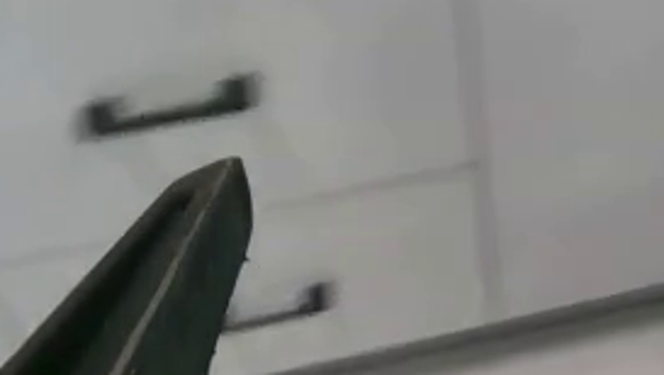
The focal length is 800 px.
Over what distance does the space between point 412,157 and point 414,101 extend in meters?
0.05

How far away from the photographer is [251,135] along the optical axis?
551 millimetres

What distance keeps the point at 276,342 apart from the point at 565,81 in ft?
1.16

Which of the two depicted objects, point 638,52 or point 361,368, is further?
point 361,368

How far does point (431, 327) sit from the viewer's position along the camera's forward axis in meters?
0.73

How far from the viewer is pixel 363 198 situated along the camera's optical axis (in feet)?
1.97

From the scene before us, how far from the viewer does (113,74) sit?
51.2cm

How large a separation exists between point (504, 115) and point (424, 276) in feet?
0.59

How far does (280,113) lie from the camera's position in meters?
0.54

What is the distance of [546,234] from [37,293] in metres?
0.40

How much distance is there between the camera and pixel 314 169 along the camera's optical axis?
1.897ft

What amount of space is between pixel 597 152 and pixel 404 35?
7.46 inches

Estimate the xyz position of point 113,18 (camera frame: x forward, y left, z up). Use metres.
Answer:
(0.485, 0.120, 0.095)

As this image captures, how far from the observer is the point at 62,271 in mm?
634

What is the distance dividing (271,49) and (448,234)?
0.733 feet

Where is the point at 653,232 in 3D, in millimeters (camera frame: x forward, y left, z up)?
(667, -283, -39)

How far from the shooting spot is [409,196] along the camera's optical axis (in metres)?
0.60

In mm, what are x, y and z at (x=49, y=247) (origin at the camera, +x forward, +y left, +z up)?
(615, 196, -43)

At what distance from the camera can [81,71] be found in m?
0.51
